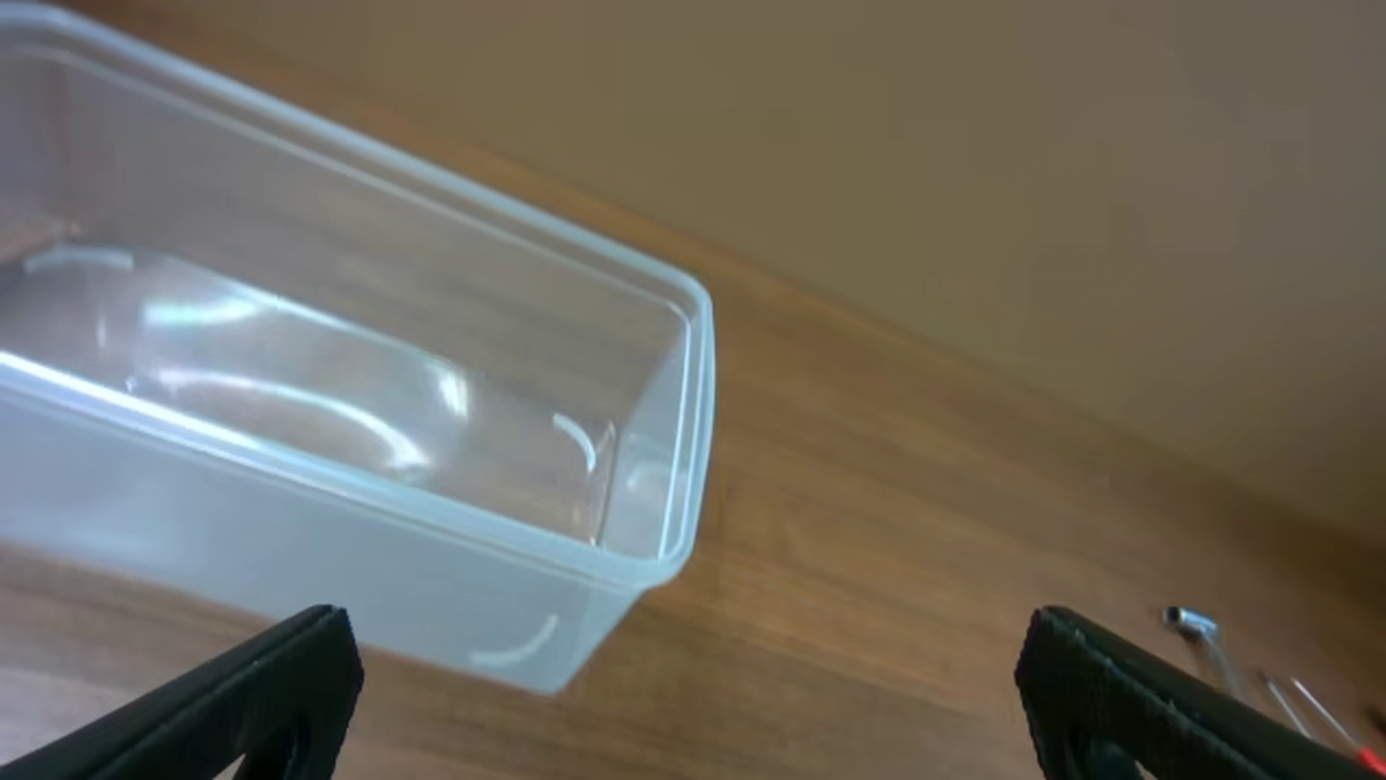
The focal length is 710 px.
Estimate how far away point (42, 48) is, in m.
0.284
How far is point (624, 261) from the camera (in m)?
0.329
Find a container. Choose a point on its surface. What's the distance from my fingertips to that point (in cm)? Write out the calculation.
Where the fingertips would meet: at (686, 641), depth ≈ 9.5 cm
Container: at (358, 378), depth ≈ 34.2 cm
Ahead = object depth - fingertip depth = 34.2 - 9.5 = 24.7 cm
Right of the fingertips ≈ -16.3 cm
Down from the fingertips ≈ -4.1 cm
Distance = sqrt(ahead^2 + right^2 + down^2) = sqrt(24.7^2 + (-16.3)^2 + (-4.1)^2) = 29.9 cm
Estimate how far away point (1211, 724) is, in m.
0.062
